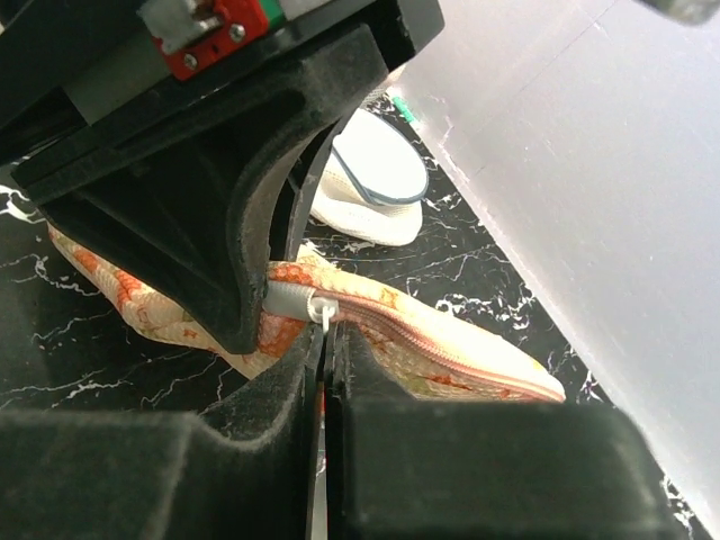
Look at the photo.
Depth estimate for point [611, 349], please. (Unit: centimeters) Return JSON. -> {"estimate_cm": 58.9}
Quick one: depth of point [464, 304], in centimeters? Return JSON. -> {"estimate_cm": 52.0}
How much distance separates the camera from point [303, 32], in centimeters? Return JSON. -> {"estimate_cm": 6.8}
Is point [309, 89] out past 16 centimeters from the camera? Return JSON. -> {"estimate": false}
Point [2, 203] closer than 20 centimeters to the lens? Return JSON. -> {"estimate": false}
